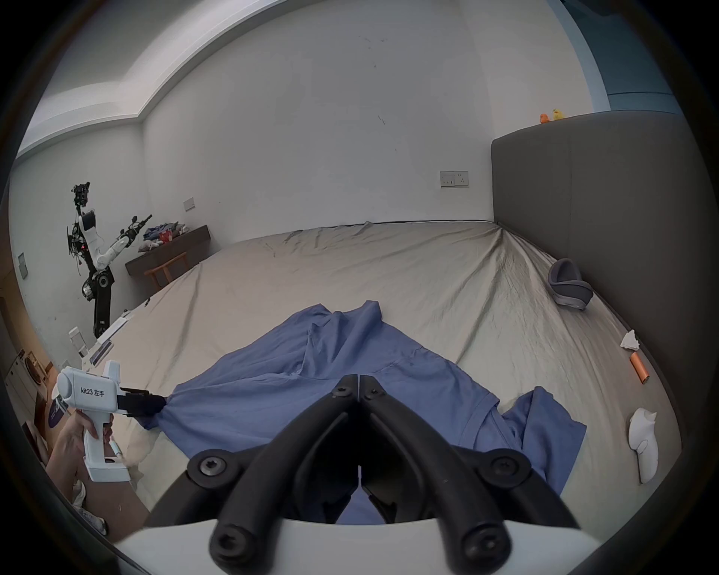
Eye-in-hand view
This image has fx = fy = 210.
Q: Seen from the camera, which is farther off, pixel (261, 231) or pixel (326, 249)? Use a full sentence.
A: Seen from the camera, of pixel (261, 231) and pixel (326, 249) the further one is pixel (261, 231).
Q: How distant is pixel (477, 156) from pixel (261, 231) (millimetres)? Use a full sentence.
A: The distance of pixel (261, 231) from pixel (477, 156) is about 1573 mm.
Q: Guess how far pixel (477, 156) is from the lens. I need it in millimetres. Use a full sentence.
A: The scene depth at pixel (477, 156) is 966 mm.
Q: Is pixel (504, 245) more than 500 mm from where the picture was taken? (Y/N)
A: Y
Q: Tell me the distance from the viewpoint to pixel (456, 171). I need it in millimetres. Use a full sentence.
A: In camera coordinates, pixel (456, 171) has a depth of 1048 mm.
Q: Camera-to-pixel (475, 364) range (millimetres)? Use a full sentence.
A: The distance from the camera to pixel (475, 364) is 301 mm.
